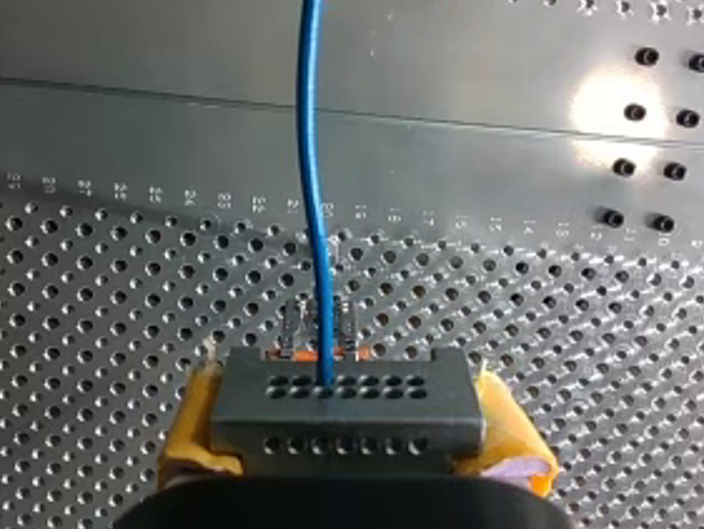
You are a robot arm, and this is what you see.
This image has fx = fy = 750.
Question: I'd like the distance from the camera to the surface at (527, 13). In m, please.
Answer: 0.41

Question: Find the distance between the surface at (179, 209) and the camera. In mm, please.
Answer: 438

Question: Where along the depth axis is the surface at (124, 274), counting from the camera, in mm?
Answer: 447

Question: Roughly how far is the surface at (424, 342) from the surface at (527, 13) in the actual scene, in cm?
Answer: 20

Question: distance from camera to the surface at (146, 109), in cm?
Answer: 42

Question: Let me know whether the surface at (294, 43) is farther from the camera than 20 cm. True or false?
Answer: True.

